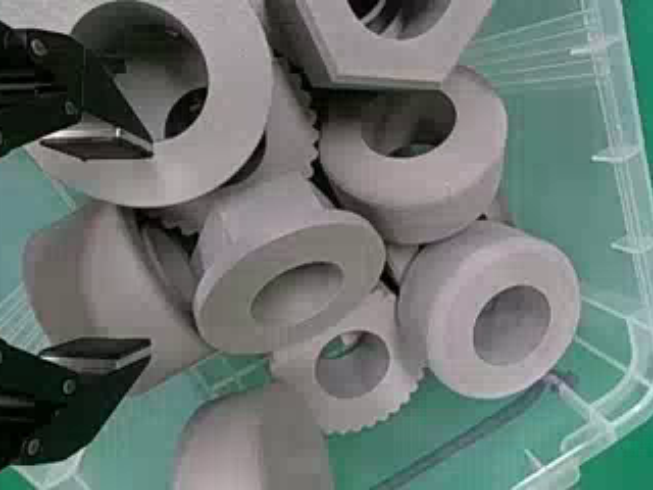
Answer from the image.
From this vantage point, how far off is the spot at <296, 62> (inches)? 8.7 in
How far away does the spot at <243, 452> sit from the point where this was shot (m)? 0.194 m
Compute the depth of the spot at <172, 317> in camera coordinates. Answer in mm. 196 mm
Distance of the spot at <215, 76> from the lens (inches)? 6.9 in
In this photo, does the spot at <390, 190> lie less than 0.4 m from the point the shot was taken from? yes
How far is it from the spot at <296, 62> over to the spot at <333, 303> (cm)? 12.6 cm
